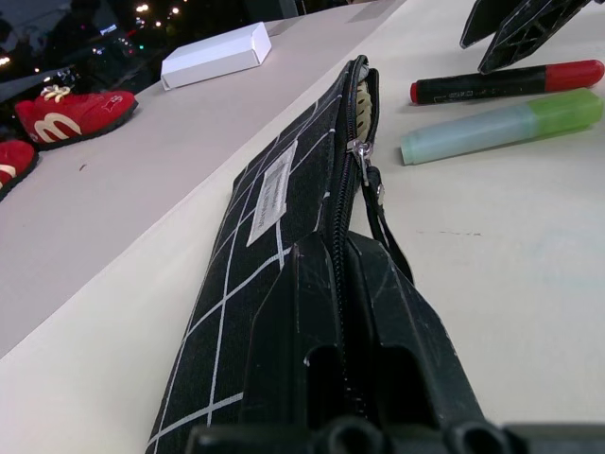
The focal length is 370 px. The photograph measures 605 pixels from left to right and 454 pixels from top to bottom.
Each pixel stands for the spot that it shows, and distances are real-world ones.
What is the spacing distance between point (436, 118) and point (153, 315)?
0.781ft

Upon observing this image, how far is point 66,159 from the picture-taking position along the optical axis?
0.52 m

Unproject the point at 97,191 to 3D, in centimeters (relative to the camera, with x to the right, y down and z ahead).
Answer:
(-22.0, -3.6, 39.5)

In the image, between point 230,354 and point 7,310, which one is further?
point 7,310

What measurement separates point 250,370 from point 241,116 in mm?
401

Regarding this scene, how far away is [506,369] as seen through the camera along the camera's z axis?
13.5 cm

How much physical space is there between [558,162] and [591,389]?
132mm

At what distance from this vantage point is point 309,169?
0.15 metres

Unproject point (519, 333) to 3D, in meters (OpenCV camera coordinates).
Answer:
(0.082, 0.042, 0.144)

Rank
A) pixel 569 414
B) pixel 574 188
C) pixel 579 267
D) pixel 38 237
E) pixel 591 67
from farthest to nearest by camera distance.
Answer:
pixel 38 237 → pixel 591 67 → pixel 574 188 → pixel 579 267 → pixel 569 414

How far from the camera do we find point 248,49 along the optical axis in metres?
0.57

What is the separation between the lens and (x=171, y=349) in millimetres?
194

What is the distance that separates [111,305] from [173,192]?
12.7 cm

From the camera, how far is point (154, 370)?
0.19m

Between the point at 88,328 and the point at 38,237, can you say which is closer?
the point at 88,328

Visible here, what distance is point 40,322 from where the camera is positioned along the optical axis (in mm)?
250

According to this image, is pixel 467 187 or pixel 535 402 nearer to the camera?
pixel 535 402

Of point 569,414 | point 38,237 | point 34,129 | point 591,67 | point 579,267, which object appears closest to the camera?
point 569,414

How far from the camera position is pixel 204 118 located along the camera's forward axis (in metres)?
0.47

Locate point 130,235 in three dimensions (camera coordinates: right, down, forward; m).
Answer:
(-0.142, 0.008, 0.303)

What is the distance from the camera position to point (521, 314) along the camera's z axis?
0.488 feet

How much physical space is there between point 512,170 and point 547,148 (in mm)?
28

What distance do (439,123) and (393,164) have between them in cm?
5.5
